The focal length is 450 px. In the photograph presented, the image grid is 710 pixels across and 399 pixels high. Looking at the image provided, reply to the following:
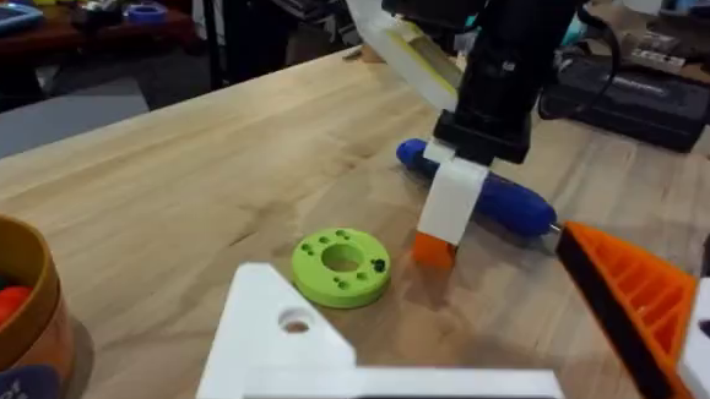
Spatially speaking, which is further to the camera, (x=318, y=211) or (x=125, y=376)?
(x=318, y=211)

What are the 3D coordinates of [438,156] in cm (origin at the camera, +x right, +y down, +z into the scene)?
(6.1, -3.2, 32.8)

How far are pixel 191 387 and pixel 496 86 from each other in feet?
0.98

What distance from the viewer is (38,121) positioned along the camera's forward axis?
113.2 centimetres

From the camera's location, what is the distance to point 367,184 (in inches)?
21.10

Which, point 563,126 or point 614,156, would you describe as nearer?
point 614,156

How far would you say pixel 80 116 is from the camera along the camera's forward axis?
1.18 metres

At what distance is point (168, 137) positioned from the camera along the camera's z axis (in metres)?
0.59

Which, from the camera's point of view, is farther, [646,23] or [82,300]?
[646,23]

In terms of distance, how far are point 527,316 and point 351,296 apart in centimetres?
15.5

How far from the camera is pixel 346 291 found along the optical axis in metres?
0.36

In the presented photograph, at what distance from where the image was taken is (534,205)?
0.45 metres

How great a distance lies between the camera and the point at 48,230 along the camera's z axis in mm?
428

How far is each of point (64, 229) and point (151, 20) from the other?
113.2 centimetres

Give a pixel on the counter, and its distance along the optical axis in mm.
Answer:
(185, 170), 531 mm

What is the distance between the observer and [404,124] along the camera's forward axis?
0.68 metres

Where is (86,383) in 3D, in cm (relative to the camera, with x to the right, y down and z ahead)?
(-18.5, 12.7, 30.3)

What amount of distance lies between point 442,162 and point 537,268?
186mm
